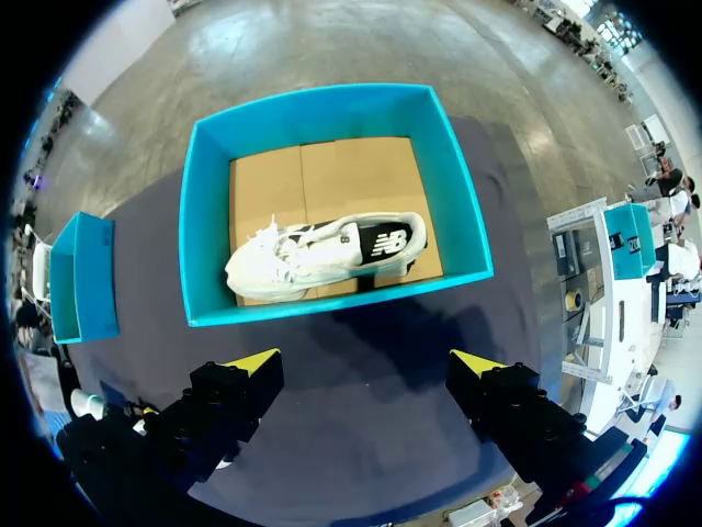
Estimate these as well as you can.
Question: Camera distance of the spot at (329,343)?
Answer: About 0.356 m.

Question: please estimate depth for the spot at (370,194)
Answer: About 0.381 m.

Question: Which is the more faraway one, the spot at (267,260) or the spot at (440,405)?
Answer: The spot at (440,405).

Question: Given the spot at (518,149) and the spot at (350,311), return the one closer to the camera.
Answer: The spot at (350,311).

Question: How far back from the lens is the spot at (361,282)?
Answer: About 0.368 m.

